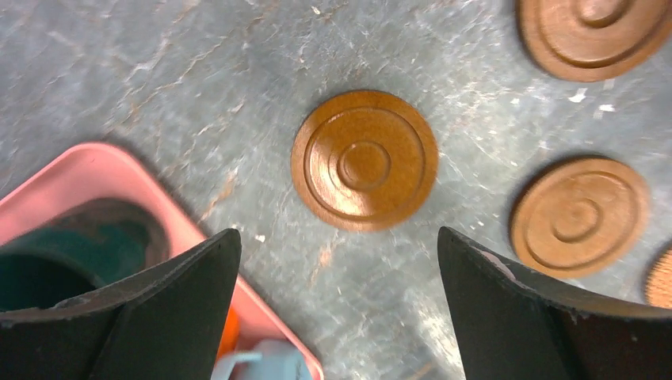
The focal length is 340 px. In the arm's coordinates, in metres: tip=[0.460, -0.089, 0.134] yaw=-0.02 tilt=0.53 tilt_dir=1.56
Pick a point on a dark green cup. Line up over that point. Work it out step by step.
Dark green cup: at (48, 262)
Where the gripper would land: (339, 164)
Gap right in the image ≈ -0.177 m
Gap up in the image ≈ -0.043 m
Image right, in the arm's axes = (cos(yaw), sin(yaw)) = (cos(-0.02), sin(-0.02)) = (1.000, -0.020)
Image up, in the arm's axes = (-sin(yaw), cos(yaw)) = (0.020, 1.000)
Move = gap right · image right + gap up · image up = -0.177 · (1.000, -0.020) + (-0.043) · (0.020, 1.000) = (-0.178, -0.039) m
Target = tip + move = (0.460, -0.089) + (-0.178, -0.039) = (0.282, -0.128) m
Distance to move = √((-0.178)² + (-0.039)²) = 0.182 m
Lined up before moving (within 0.02 m)? 0.182 ≥ 0.02, so no
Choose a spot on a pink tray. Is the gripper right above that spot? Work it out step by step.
Pink tray: at (87, 169)
Where the gripper would land: (339, 164)
Gap right in the image ≈ -0.192 m
Gap up in the image ≈ -0.003 m
Image right, in the arm's axes = (cos(yaw), sin(yaw)) = (cos(-0.02), sin(-0.02)) = (1.000, -0.020)
Image up, in the arm's axes = (-sin(yaw), cos(yaw)) = (0.020, 1.000)
Move = gap right · image right + gap up · image up = -0.192 · (1.000, -0.020) + (-0.003) · (0.020, 1.000) = (-0.192, 0.001) m
Target = tip + move = (0.460, -0.089) + (-0.192, 0.001) = (0.268, -0.088) m
Distance to move = √((-0.192)² + 0.001²) = 0.192 m
Lined up (within 0.02 m)? 0.192 ≥ 0.02, so no
